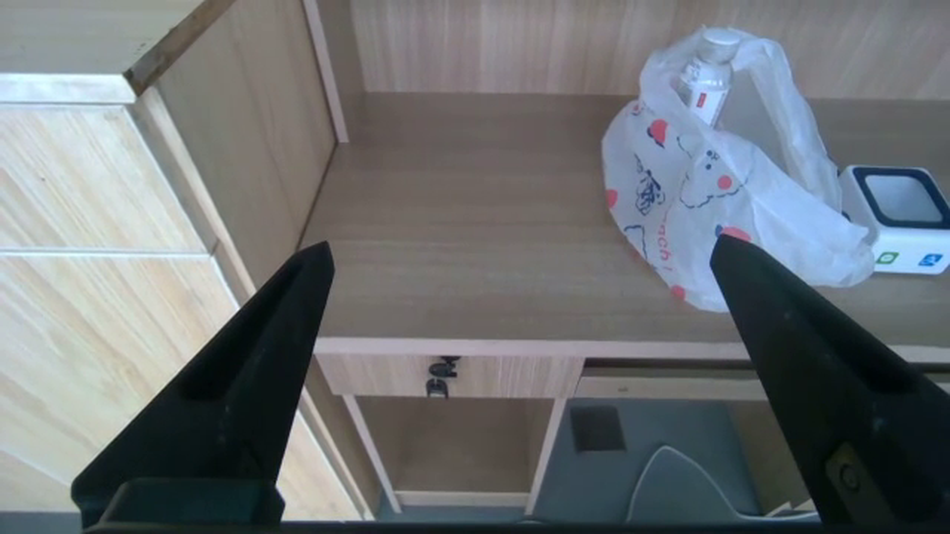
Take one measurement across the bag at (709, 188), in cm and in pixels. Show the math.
Actual span ≈ 24.3 cm
Endpoints: (622, 230), (819, 138)
Span in the image = √((819 - 622)² + (230 - 138)²) = 217 px
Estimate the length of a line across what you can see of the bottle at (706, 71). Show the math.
Actual span ≈ 4.7 cm
Endpoints: (687, 63), (731, 82)
Span in the image = √((731 - 687)² + (82 - 63)²) = 48 px
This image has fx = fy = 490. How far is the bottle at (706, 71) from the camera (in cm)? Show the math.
Distance from the camera = focal length · actual span / span in the image = 490 · 4.7 / 48 = 48.0 cm
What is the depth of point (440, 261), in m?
0.524
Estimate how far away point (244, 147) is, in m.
0.413
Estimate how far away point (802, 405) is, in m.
0.093
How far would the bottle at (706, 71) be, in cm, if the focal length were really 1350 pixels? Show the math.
Distance from the camera = focal length · actual span / span in the image = 1350 · 4.7 / 48 = 132.2 cm
